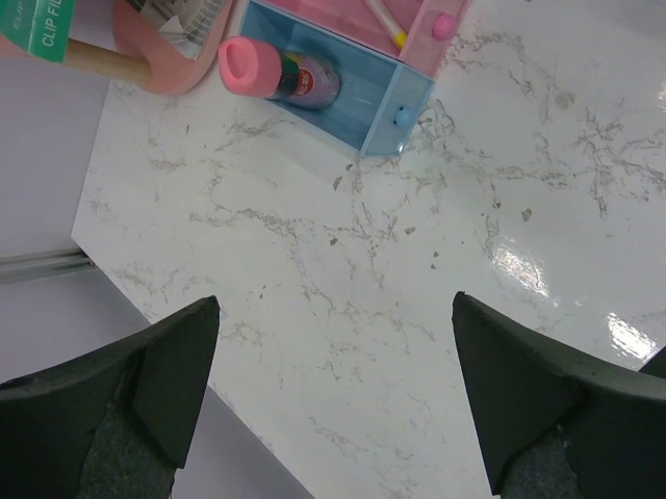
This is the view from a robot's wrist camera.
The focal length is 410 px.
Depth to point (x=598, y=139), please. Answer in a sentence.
Relative to the camera, point (x=598, y=139) sits at a depth of 31.0 cm.

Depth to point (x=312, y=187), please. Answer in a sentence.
Relative to the camera, point (x=312, y=187) sits at a depth of 44.0 cm.

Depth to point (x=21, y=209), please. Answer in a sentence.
Relative to the camera, point (x=21, y=209) sits at a depth of 59.2 cm.

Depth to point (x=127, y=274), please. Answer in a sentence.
Relative to the camera, point (x=127, y=274) sits at a depth of 62.1 cm.

